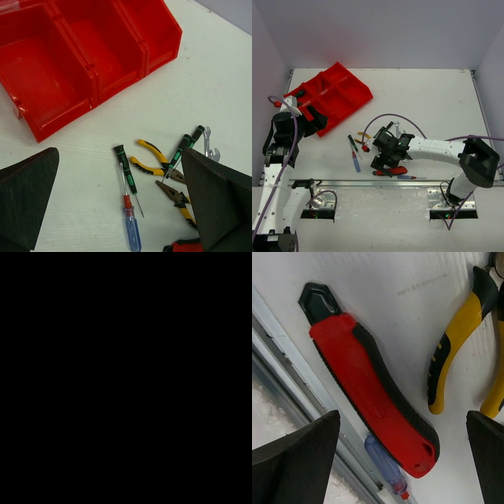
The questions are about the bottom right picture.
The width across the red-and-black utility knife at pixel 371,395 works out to 32 mm.
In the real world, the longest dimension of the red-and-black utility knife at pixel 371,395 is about 157 mm.
